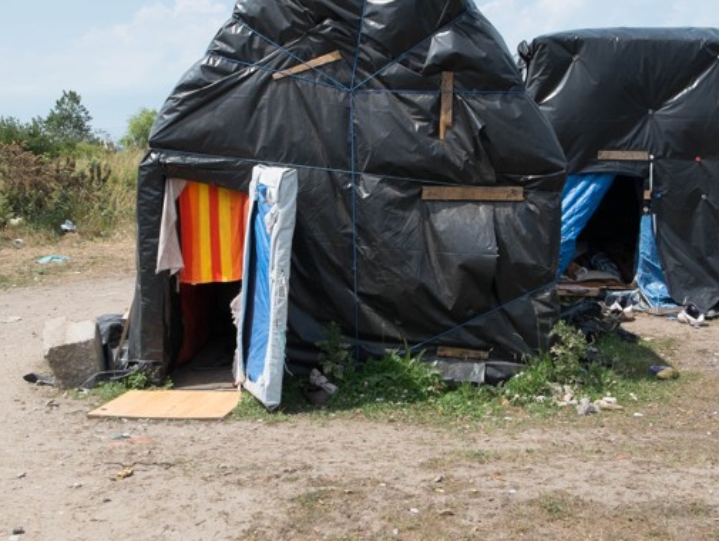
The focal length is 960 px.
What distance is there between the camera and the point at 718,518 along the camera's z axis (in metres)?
5.05

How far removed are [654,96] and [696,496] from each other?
7.83 m

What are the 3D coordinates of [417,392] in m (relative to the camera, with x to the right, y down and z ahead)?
(0.46, 0.97, 7.73)

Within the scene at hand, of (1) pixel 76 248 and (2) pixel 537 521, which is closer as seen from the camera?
(2) pixel 537 521

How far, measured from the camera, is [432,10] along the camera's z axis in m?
8.00

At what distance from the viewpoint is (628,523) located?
5.03 m

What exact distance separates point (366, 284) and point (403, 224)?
1.93ft

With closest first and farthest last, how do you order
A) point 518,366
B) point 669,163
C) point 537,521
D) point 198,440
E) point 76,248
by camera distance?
point 537,521
point 198,440
point 518,366
point 669,163
point 76,248

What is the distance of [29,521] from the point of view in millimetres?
5214

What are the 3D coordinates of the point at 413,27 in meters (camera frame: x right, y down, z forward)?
(0.45, -2.03, 7.99)

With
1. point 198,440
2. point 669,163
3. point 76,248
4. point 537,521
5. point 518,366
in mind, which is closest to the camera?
point 537,521

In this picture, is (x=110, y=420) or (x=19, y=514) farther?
(x=110, y=420)

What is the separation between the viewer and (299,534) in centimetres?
499

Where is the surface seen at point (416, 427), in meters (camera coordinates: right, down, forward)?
(0.41, 1.13, 7.03)

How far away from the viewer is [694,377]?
28.1 ft

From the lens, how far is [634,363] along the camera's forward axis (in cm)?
898

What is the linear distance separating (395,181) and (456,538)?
12.4ft

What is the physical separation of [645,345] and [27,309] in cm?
714

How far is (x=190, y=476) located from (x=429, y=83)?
3897 millimetres

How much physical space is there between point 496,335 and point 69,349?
3563 mm

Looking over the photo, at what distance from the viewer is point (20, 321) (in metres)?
10.9

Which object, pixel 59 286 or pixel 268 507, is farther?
pixel 59 286

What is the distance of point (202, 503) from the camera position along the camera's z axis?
5.45 meters
